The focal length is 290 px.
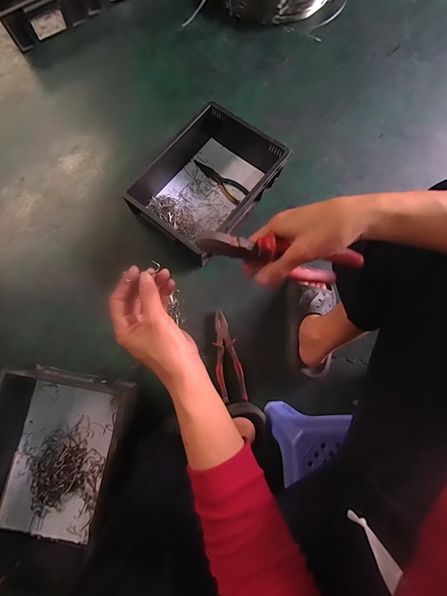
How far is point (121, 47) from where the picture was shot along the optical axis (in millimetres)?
756

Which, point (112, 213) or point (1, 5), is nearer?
point (112, 213)

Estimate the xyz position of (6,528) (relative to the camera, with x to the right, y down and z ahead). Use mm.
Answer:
(-428, 446, 576)

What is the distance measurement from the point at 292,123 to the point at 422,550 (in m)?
0.889

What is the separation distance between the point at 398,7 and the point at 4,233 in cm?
146.2

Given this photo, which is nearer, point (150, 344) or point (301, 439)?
point (150, 344)

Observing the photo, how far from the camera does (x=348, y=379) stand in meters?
0.673

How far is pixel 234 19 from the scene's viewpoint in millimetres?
849

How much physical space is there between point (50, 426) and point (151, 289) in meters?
0.526

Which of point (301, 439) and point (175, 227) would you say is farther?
point (175, 227)

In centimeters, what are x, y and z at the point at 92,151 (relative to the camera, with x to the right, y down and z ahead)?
(-37.3, -41.9, 74.7)

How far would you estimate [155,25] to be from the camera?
3.081 feet

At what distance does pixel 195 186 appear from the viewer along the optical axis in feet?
2.448

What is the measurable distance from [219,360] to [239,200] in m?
0.408

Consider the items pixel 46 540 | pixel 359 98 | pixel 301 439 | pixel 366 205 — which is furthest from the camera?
pixel 359 98

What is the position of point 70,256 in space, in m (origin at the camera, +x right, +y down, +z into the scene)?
(-0.404, -0.112, 0.713)

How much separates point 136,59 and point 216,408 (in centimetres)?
98.6

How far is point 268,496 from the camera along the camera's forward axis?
0.318 meters

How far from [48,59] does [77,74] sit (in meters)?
0.096

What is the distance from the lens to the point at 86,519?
60.4cm

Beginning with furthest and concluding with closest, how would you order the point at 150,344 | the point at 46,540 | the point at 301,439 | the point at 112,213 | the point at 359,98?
1. the point at 359,98
2. the point at 112,213
3. the point at 46,540
4. the point at 301,439
5. the point at 150,344

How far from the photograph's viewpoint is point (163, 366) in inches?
11.02

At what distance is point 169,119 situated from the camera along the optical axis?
31.20 inches
